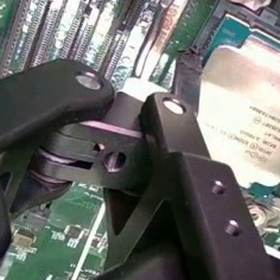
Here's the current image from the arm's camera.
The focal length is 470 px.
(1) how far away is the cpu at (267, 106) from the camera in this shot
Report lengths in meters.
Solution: 0.140 m
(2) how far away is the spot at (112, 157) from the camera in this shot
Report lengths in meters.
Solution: 0.111 m
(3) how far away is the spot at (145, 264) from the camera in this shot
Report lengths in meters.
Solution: 0.073 m
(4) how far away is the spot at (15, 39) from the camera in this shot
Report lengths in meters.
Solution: 0.146 m
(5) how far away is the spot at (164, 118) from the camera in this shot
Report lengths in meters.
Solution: 0.105 m
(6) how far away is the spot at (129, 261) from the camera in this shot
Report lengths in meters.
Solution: 0.075 m
